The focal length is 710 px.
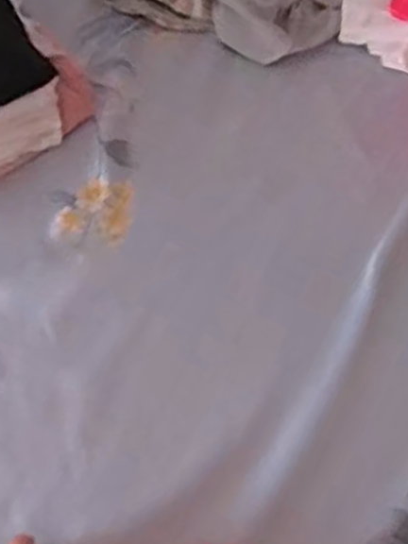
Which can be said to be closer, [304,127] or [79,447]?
[79,447]

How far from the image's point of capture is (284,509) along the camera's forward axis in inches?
24.31

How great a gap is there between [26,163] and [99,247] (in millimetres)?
126

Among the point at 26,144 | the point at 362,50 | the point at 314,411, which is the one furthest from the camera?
the point at 362,50

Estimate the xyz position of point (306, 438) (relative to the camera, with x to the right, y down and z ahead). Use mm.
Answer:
(95, 155, 644)

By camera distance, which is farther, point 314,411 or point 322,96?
point 322,96

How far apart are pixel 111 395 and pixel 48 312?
0.111 m

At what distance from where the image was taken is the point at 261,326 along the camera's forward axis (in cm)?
69.4

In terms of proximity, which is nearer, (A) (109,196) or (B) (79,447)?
(B) (79,447)

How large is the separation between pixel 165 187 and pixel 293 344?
0.222m

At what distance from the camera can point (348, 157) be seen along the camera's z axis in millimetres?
764

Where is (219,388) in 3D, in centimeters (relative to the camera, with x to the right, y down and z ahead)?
(1.5, 11.3, 67.4)

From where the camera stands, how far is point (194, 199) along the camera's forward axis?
2.494ft

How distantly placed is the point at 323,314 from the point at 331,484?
6.48 inches

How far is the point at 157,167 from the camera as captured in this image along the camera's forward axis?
0.784 metres

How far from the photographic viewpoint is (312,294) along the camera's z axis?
70.1cm

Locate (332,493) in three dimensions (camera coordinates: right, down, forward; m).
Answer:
(0.117, 0.200, 0.622)

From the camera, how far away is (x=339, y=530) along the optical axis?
0.608 meters

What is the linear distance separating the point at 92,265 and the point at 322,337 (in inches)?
9.71

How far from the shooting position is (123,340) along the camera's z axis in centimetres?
69.9

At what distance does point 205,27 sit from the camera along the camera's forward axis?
866 mm

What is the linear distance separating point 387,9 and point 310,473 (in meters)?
0.532

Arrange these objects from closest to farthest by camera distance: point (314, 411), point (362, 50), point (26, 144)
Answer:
1. point (314, 411)
2. point (26, 144)
3. point (362, 50)
